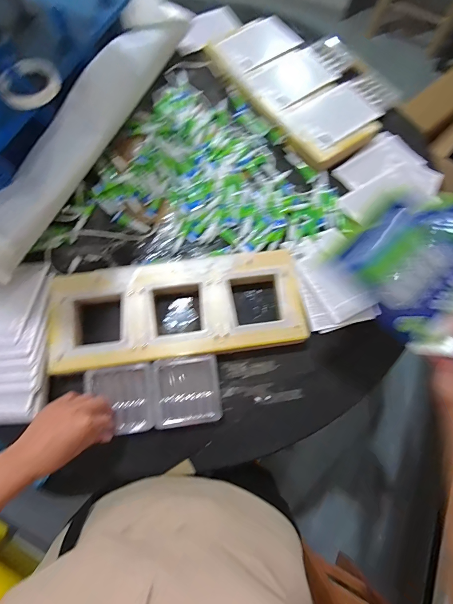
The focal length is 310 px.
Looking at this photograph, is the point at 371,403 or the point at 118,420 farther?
the point at 371,403

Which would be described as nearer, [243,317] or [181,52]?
[243,317]

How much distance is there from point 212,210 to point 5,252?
0.373 meters

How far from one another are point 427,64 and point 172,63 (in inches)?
74.79

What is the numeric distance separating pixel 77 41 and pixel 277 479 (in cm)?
142.2

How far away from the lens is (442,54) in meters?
1.788

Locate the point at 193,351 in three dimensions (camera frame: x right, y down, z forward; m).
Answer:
(-0.054, 0.082, 0.514)

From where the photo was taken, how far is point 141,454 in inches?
19.09

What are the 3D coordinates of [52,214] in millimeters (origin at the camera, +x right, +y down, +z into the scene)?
(-323, -162, 578)

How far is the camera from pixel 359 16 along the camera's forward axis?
1904 millimetres

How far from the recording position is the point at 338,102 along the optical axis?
70.4cm

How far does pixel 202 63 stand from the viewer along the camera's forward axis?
757 mm

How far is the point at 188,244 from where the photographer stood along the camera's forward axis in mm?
609

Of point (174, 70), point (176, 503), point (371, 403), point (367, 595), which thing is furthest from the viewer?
point (371, 403)

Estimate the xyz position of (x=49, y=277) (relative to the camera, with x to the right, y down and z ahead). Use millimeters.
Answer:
(-328, -46, 576)

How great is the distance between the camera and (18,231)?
1.773 ft

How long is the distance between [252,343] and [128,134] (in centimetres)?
53.5

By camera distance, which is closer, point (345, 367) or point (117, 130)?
point (345, 367)

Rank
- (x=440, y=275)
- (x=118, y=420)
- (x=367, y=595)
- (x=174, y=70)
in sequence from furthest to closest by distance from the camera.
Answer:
1. (x=367, y=595)
2. (x=174, y=70)
3. (x=118, y=420)
4. (x=440, y=275)

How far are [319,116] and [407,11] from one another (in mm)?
1944

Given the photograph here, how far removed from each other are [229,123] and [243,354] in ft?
1.684

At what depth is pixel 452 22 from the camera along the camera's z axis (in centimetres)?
171.6

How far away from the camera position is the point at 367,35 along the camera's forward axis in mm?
1884
